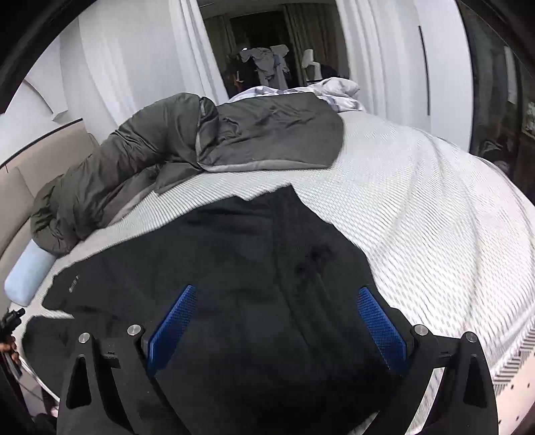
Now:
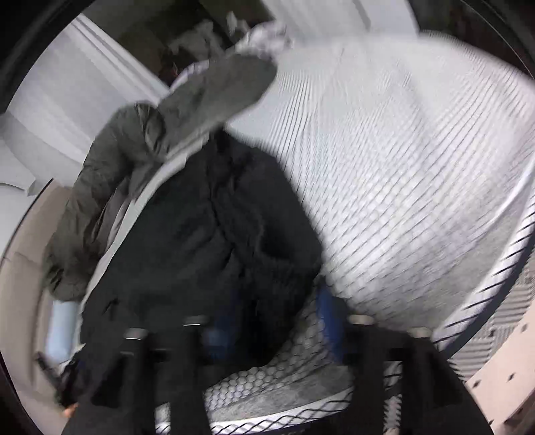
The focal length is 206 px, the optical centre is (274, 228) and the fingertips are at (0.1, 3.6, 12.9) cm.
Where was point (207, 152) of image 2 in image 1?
[276, 211]
